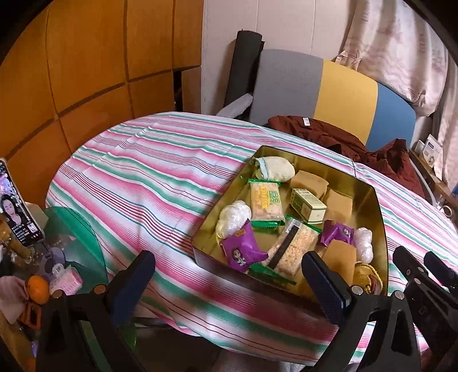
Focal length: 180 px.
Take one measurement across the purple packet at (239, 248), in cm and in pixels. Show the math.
Actual size: about 4.2 cm
Opposite edges: (226, 256), (255, 240)
Apparent size = sqrt((255 - 226)^2 + (256 - 240)^2) = 33 px
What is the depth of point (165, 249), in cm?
23.6
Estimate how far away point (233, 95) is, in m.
1.018
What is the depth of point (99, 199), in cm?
29.2
